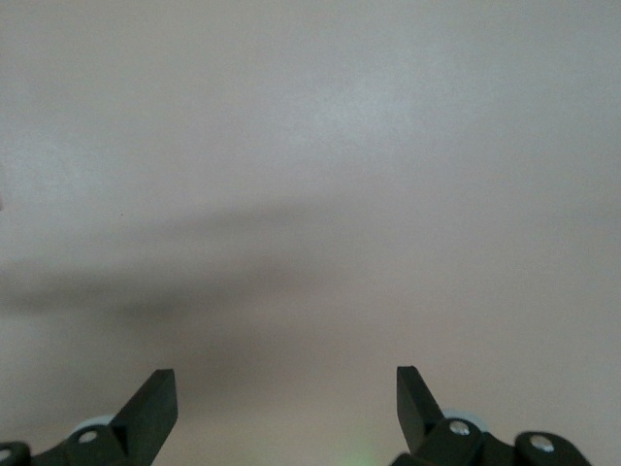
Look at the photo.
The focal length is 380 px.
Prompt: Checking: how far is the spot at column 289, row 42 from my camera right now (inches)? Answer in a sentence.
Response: The spot at column 289, row 42 lies at roughly 20.2 inches from the camera.

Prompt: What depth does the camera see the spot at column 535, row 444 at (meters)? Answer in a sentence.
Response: From where the picture was taken, the spot at column 535, row 444 is about 0.095 meters away.

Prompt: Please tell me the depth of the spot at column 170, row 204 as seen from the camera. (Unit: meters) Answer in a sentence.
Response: The spot at column 170, row 204 lies at roughly 0.555 meters from the camera.

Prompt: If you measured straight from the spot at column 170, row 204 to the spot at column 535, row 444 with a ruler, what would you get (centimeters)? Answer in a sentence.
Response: The distance from the spot at column 170, row 204 to the spot at column 535, row 444 is 54.1 centimeters.

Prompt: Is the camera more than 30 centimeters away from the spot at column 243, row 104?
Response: Yes.

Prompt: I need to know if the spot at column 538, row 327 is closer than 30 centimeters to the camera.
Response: No.

